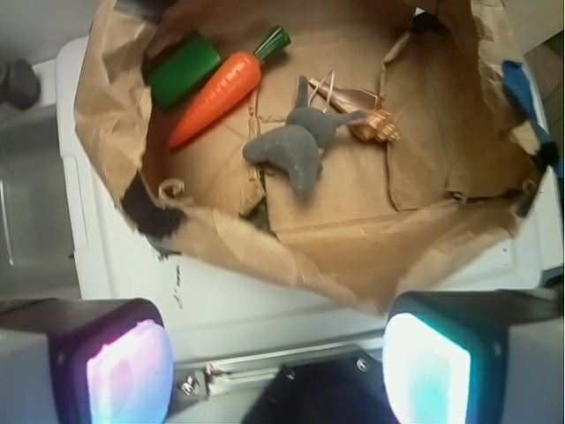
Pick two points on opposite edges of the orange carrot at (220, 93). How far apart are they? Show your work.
Actual size ≈ 12.6 cm
Endpoints: (169, 145), (283, 30)
Apparent size = sqrt((283 - 169)^2 + (145 - 30)^2) = 162 px
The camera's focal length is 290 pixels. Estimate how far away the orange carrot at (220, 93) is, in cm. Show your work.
Depth = focal length * actual size / apparent size = 290 * 12.6 / 162 = 22.6 cm
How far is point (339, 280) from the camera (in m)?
0.119
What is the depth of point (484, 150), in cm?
20.7
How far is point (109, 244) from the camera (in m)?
0.243
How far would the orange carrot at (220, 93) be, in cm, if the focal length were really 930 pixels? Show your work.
Depth = focal length * actual size / apparent size = 930 * 12.6 / 162 = 72.3 cm
